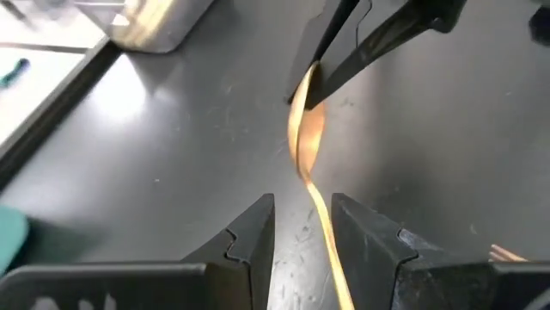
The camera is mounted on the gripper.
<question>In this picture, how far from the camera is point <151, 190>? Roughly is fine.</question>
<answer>around 0.29 metres</answer>
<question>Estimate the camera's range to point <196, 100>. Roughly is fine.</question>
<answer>around 0.34 metres</answer>
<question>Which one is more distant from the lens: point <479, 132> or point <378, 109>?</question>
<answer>point <378, 109></answer>
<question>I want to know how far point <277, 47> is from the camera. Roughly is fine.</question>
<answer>around 0.35 metres</answer>
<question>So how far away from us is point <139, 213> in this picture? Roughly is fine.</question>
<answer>around 0.28 metres</answer>
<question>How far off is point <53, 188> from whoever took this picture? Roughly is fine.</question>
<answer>around 0.32 metres</answer>
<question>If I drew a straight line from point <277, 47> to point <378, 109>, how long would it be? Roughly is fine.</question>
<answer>around 0.16 metres</answer>
